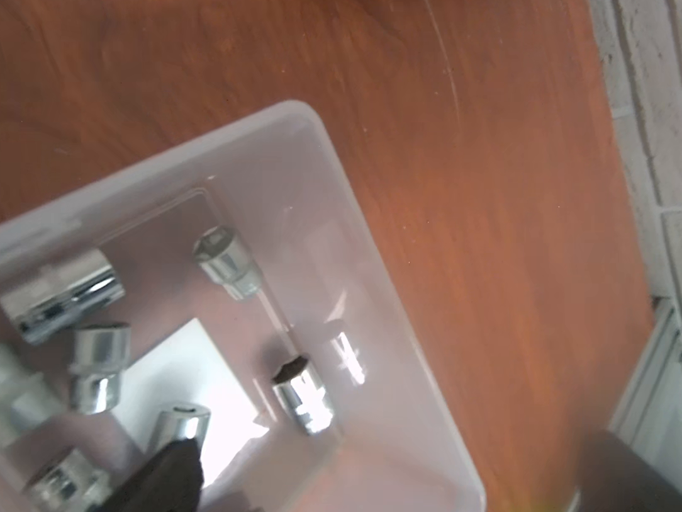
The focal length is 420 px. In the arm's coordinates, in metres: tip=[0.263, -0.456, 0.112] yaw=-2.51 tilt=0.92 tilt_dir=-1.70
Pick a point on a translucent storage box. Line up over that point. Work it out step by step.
Translucent storage box: at (367, 492)
Spot straight below the gripper: (233, 376)
Offset right in the image ≈ 0.042 m
Offset up in the image ≈ -0.042 m
Image right, in the arm's axes = (cos(yaw), sin(yaw)) = (cos(-2.51), sin(-2.51)) = (-0.807, -0.590)
Image up, in the arm's axes = (-sin(yaw), cos(yaw)) = (0.590, -0.807)
Move = offset right × image right + offset up × image up = 0.042 × (-0.807, -0.590) + (-0.042) × (0.590, -0.807) = (-0.059, 0.009) m
Goal = tip + move = (0.263, -0.456) + (-0.059, 0.009) = (0.204, -0.447) m
Distance to move = √((-0.059)² + 0.009²) = 0.060 m
Lined up before moving (within 0.02 m)? 0.060 ≥ 0.02, so no
